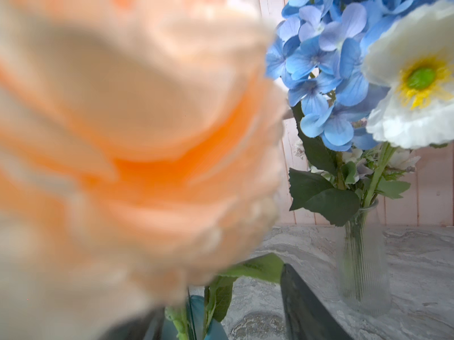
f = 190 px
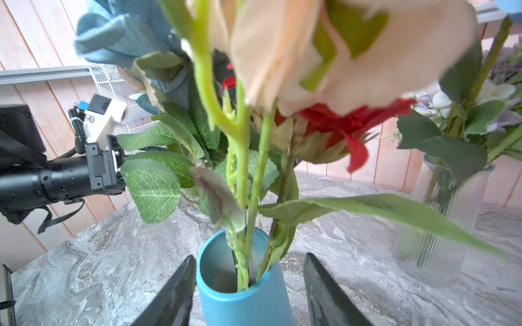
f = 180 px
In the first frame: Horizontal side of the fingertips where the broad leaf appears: right
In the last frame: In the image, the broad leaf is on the left.
